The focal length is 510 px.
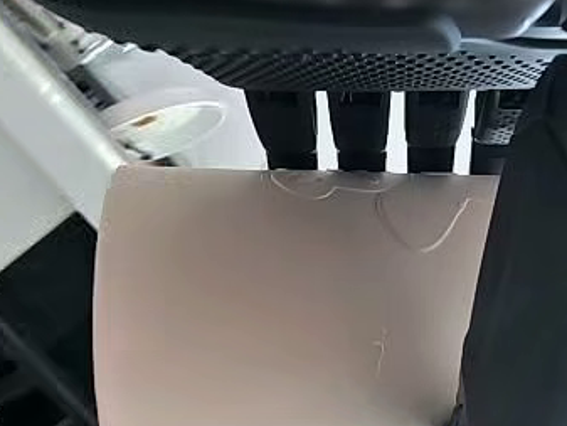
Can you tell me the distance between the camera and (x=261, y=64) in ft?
0.291

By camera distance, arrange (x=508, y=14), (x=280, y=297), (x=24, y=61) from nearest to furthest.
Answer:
(x=508, y=14) < (x=280, y=297) < (x=24, y=61)

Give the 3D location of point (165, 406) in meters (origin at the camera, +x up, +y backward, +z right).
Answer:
(-0.040, -0.118, -0.023)

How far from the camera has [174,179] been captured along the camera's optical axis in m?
0.126

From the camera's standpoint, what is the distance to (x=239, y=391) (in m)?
0.116

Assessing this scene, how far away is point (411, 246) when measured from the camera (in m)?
0.117

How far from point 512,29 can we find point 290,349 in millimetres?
82

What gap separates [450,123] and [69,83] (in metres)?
0.377

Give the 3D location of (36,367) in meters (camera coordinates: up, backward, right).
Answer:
(-0.125, -0.487, -0.194)

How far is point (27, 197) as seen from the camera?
0.476 m

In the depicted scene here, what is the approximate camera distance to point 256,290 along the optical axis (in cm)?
11.8

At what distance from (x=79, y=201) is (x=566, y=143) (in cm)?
44.9

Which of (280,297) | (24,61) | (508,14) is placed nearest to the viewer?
(508,14)

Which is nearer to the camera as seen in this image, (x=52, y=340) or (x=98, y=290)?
(x=98, y=290)

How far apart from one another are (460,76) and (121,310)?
85mm

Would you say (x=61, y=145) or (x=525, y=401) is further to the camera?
(x=61, y=145)

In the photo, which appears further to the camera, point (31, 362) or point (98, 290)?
point (31, 362)

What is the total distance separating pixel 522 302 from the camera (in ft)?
0.229

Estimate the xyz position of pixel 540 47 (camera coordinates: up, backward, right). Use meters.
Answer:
(0.025, -0.069, 0.038)

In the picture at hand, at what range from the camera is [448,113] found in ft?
0.392

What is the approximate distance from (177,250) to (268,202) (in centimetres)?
2.2

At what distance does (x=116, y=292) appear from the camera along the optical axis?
12.2 centimetres

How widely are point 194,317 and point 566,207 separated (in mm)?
83
